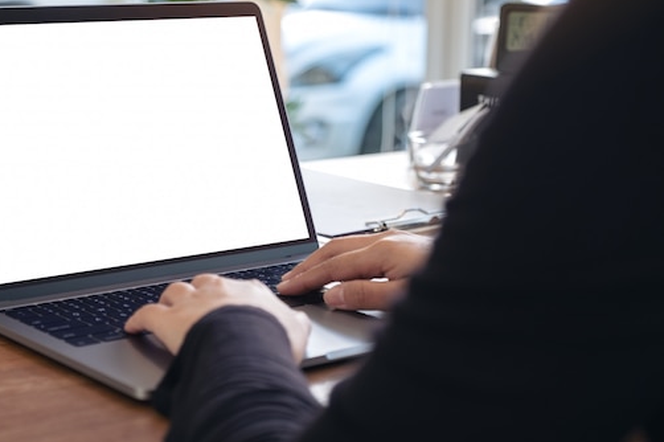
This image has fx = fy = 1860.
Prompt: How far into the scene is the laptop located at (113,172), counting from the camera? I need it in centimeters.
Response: 146.7 centimeters

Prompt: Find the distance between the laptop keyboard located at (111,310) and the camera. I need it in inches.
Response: 54.1 inches

